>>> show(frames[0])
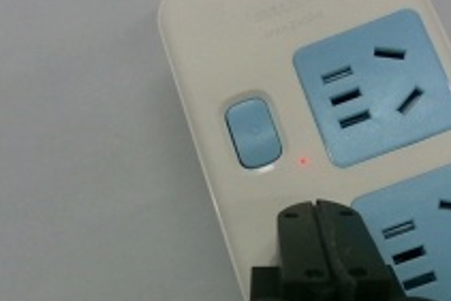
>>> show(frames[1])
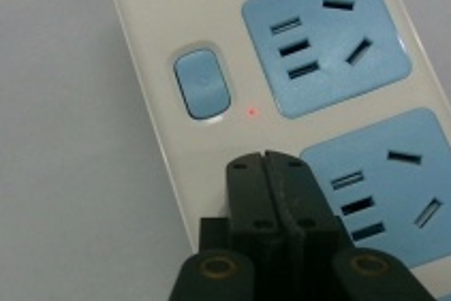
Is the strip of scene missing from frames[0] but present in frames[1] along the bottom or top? Bottom.
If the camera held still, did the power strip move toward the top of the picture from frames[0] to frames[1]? Yes.
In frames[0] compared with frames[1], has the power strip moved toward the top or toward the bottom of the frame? Toward the bottom.
